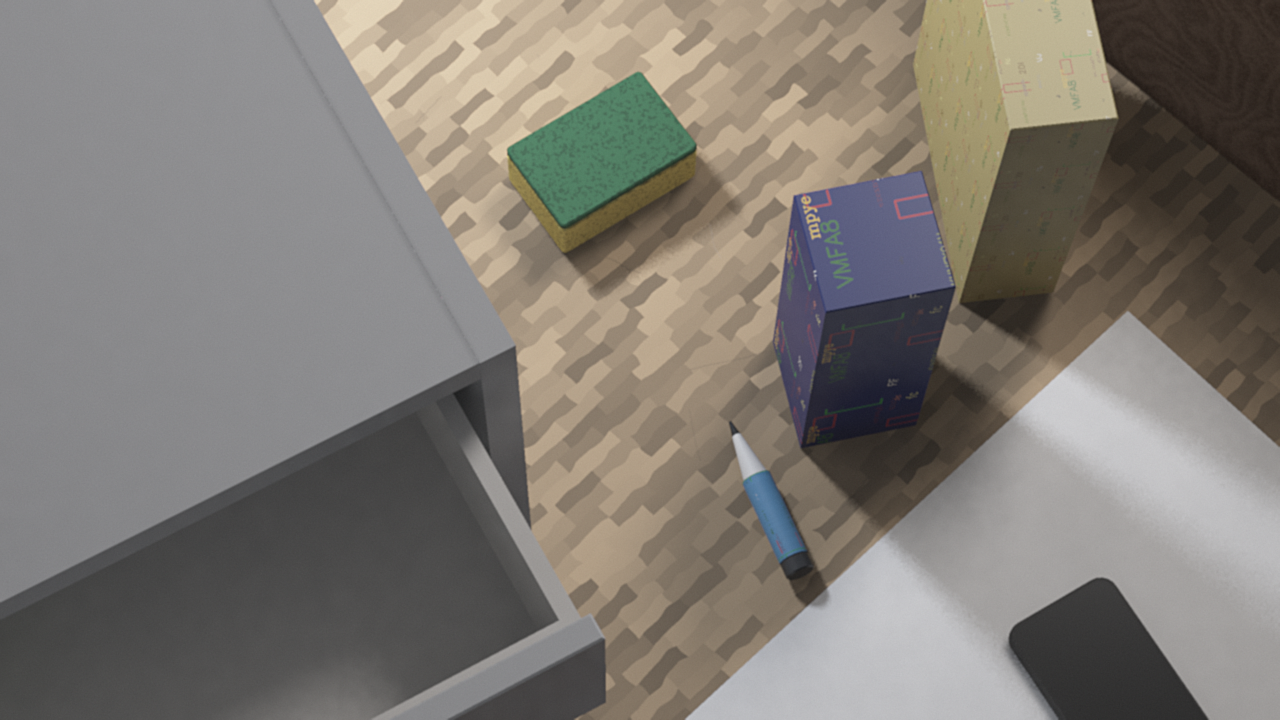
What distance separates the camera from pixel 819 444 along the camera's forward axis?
59.90 inches

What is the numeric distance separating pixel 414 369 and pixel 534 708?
14.5 centimetres

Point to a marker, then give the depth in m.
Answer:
(772, 511), 1.488 m

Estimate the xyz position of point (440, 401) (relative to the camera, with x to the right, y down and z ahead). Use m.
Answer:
(-0.082, 0.017, 1.067)

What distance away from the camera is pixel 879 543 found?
149.7cm

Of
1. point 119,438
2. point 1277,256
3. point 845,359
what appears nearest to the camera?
point 119,438

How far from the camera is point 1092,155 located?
4.587 ft

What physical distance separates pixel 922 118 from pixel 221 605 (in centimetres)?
66.5

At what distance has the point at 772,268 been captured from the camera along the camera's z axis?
61.73 inches

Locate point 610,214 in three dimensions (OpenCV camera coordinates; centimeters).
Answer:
(-1.8, -8.8, 156.1)

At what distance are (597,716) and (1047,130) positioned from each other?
411 mm

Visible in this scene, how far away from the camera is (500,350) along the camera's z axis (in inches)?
40.82

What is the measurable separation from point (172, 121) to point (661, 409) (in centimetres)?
51.5

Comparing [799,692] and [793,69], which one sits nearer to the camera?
[799,692]

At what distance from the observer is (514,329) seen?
1.550 meters

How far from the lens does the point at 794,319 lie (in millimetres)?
1448

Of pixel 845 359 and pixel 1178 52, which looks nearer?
pixel 845 359

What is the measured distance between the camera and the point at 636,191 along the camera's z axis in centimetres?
155.6
